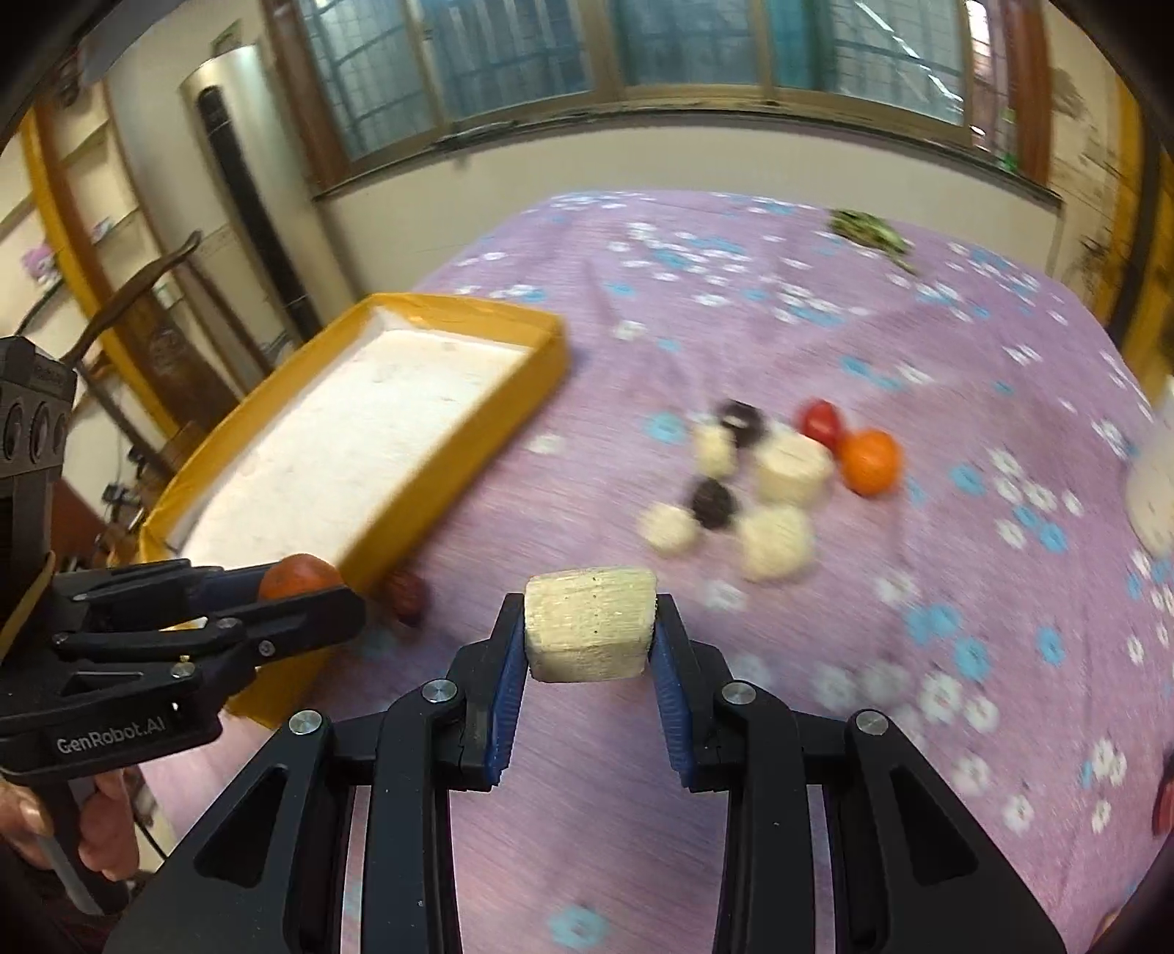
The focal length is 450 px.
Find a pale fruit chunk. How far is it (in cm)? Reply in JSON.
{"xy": [588, 621], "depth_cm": 10.4}
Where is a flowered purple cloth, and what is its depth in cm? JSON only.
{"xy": [952, 610], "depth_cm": 15.5}
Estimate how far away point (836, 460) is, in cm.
21.9
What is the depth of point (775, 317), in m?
0.32
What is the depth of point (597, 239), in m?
0.46
